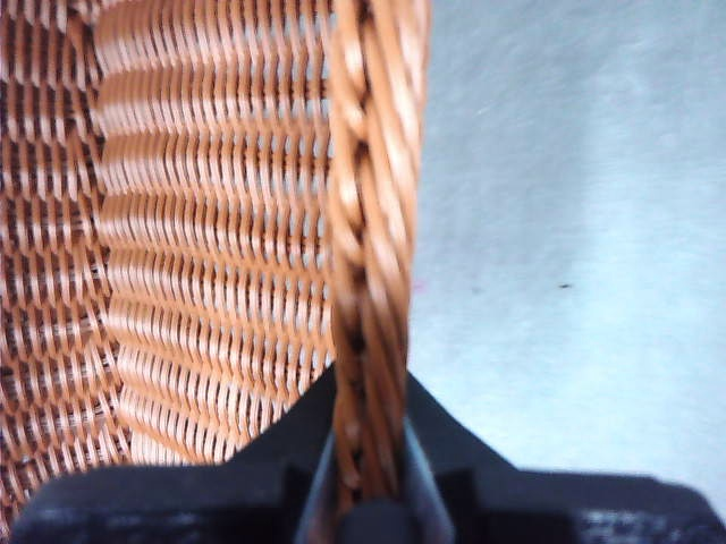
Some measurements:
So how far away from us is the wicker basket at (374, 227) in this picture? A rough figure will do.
9 cm
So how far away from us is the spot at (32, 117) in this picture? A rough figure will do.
22 cm
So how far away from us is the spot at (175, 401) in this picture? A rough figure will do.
22 cm
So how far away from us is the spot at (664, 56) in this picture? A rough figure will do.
30 cm
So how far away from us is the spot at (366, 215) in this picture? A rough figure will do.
9 cm
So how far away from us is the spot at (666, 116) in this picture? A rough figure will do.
30 cm
